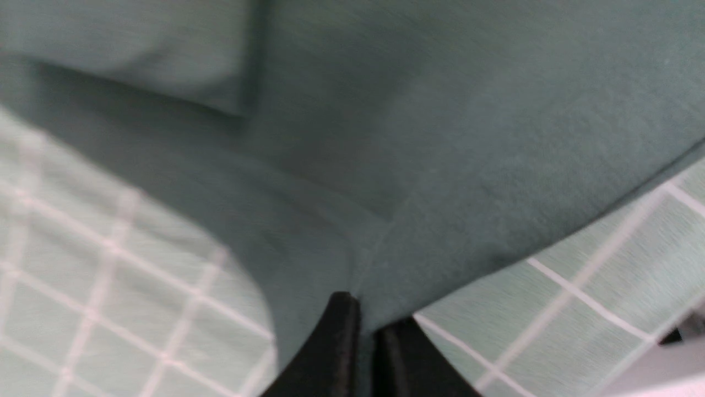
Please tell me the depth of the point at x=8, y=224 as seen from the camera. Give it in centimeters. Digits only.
20.4

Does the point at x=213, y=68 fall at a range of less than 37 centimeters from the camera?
Yes

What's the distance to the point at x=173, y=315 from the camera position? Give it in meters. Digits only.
0.217

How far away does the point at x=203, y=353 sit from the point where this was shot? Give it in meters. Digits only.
0.224

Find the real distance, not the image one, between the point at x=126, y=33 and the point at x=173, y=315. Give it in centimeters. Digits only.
12.1

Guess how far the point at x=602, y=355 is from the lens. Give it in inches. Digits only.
8.0

